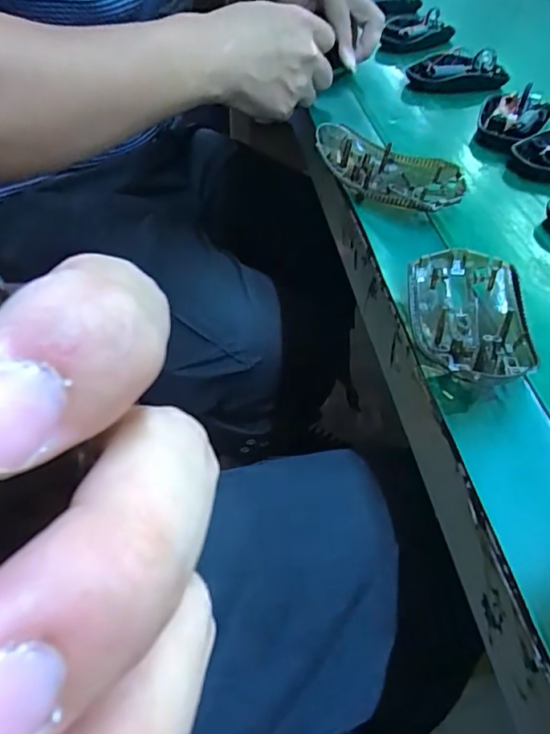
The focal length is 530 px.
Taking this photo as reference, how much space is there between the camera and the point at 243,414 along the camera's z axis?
565 mm

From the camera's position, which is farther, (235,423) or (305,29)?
(235,423)

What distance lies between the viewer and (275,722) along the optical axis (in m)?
0.281

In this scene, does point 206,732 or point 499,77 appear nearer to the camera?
point 206,732

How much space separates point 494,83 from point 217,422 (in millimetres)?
441

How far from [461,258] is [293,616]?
0.742 feet

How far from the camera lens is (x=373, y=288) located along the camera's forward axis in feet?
1.116

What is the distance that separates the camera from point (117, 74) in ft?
1.223

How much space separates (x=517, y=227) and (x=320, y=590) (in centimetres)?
27.4

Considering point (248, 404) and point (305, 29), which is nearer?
point (305, 29)

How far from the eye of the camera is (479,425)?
10.18 inches

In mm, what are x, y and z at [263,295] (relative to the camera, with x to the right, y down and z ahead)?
(-12, -77, 573)

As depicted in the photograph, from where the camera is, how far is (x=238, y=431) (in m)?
0.578

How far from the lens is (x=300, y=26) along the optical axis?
1.418 ft

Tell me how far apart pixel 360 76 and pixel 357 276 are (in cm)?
29.6

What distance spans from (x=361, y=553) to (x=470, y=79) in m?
0.477

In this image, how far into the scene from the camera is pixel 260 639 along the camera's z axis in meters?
0.282

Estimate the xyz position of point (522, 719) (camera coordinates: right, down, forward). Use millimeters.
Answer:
(95, 136, 205)

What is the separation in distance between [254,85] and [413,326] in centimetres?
24.7

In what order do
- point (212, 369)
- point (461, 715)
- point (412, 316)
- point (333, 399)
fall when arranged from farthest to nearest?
point (461, 715) > point (333, 399) > point (212, 369) > point (412, 316)

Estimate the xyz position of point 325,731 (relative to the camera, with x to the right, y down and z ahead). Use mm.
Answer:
(29, 209, 306)

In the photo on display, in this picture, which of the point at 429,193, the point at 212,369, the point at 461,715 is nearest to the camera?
the point at 429,193

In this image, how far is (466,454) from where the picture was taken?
0.251 meters
